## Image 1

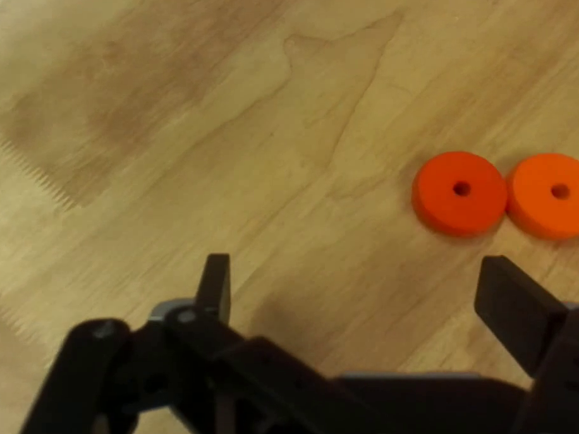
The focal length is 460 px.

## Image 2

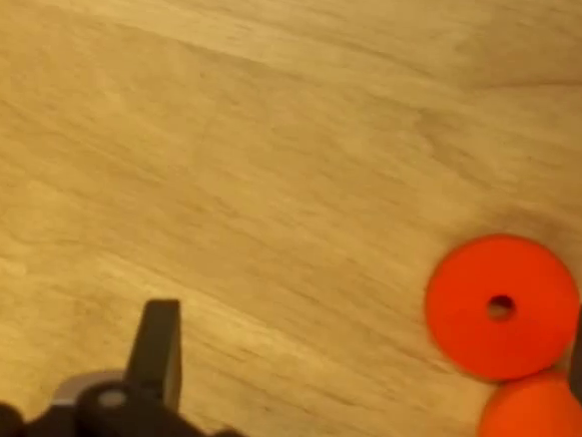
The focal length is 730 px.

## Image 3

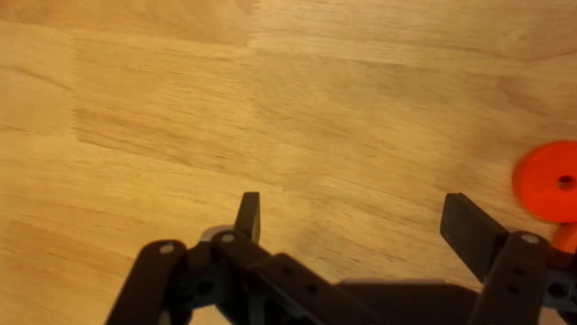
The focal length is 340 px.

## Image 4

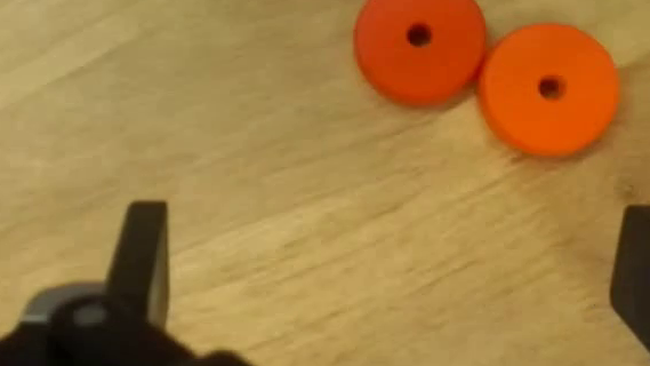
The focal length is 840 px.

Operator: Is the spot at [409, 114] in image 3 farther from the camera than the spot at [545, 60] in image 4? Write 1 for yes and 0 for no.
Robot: 0
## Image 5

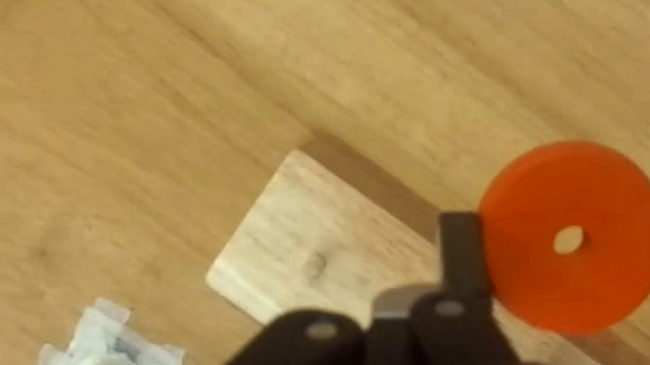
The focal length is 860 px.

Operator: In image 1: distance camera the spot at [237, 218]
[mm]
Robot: 200 mm
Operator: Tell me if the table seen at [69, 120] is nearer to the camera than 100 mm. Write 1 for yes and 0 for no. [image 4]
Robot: 0
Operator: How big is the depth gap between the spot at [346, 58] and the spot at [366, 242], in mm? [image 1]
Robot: 36 mm
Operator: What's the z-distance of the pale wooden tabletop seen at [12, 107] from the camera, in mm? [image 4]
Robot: 248 mm
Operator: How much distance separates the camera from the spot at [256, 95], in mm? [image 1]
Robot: 223 mm
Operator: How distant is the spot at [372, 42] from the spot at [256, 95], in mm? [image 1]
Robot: 65 mm
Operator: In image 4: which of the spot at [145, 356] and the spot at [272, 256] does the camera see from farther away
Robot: The spot at [272, 256]
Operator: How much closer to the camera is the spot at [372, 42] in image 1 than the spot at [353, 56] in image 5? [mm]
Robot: 44 mm
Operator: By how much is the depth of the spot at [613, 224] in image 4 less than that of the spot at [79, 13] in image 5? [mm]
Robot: 49 mm
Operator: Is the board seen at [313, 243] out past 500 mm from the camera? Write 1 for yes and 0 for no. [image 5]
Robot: 0
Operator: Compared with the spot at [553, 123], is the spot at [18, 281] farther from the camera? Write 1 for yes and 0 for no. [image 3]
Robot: 1
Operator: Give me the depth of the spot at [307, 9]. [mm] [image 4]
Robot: 249 mm
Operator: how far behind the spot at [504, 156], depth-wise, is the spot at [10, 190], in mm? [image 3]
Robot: 106 mm
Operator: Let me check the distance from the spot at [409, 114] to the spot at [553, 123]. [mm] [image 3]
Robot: 62 mm
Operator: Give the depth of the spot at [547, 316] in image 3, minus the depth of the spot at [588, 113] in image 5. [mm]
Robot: -99 mm
